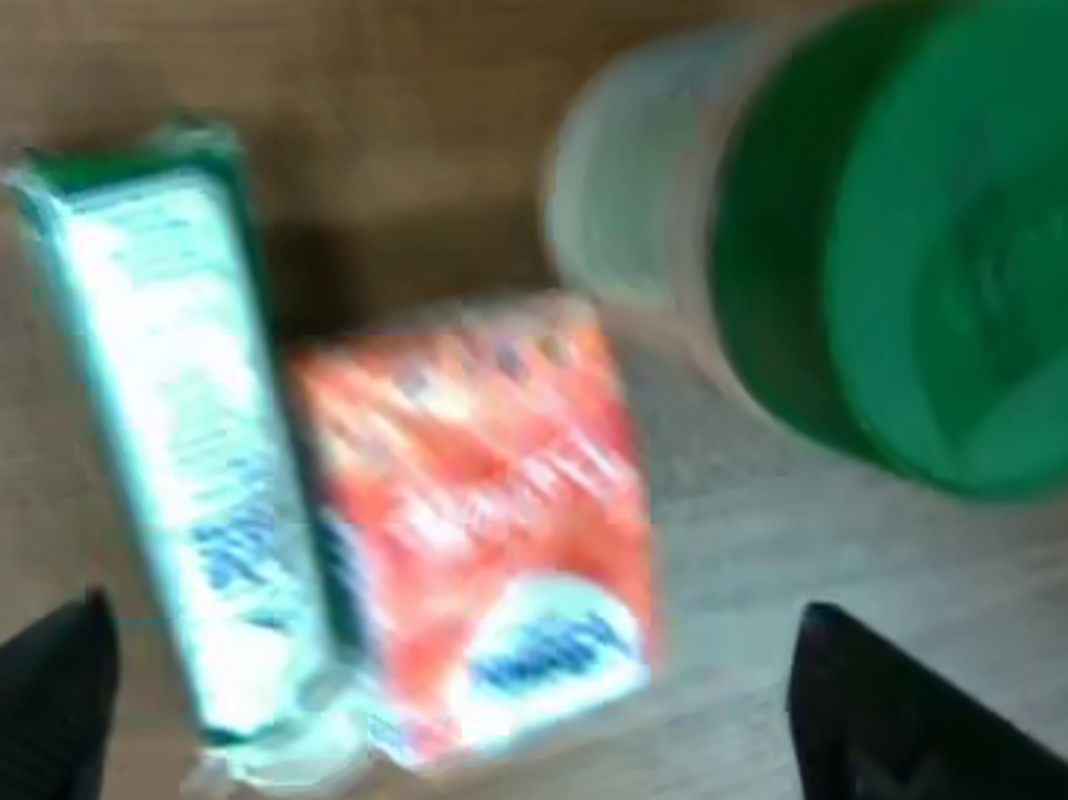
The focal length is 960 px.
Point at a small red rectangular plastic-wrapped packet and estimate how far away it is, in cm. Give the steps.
Position in the image: (478, 519)
Opposite edges: (445, 323), (536, 728)
Size in the image = sqrt((536 - 445)^2 + (728 - 323)^2) = 415 px
True size ≈ 7.1 cm
Distance = focal length * true size / size in the image = 960 * 7.1 / 415 = 16.4 cm
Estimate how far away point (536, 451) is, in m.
0.158
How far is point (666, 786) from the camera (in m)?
0.219
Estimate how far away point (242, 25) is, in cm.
16.4
